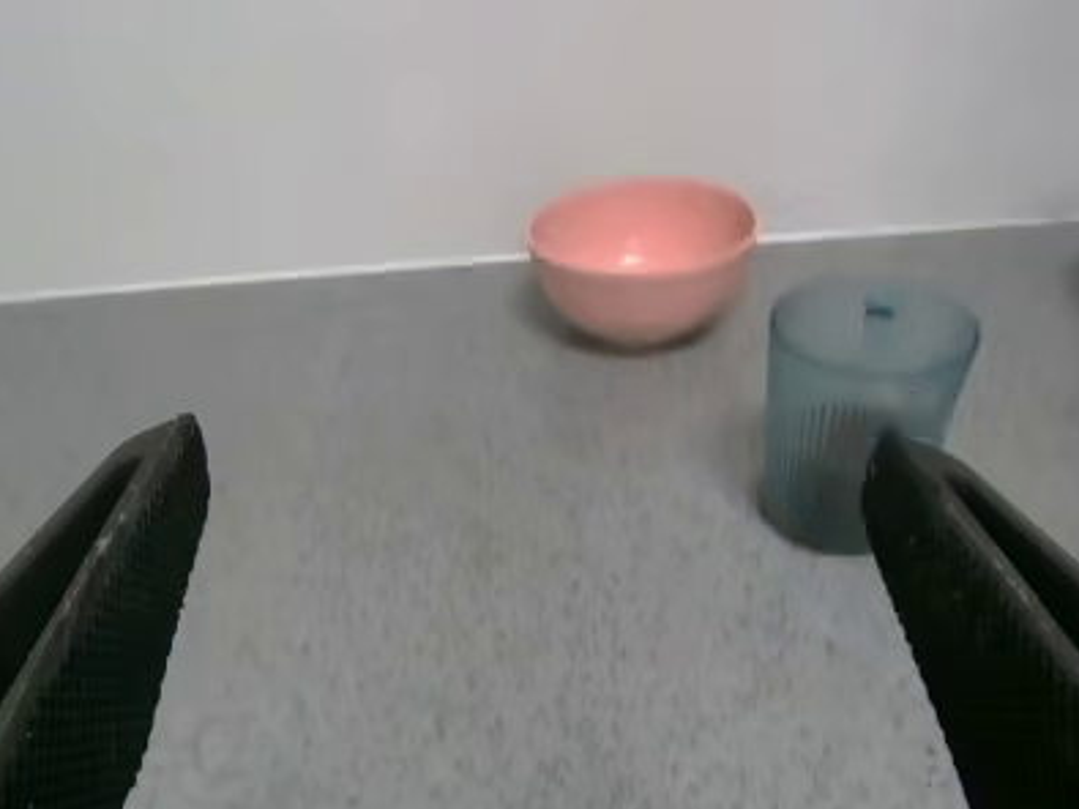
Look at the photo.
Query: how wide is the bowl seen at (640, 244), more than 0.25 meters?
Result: No
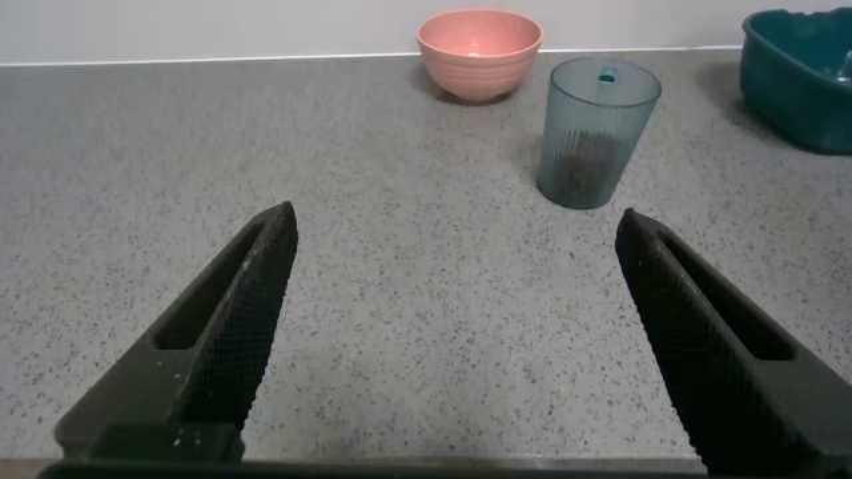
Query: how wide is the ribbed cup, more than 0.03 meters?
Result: Yes
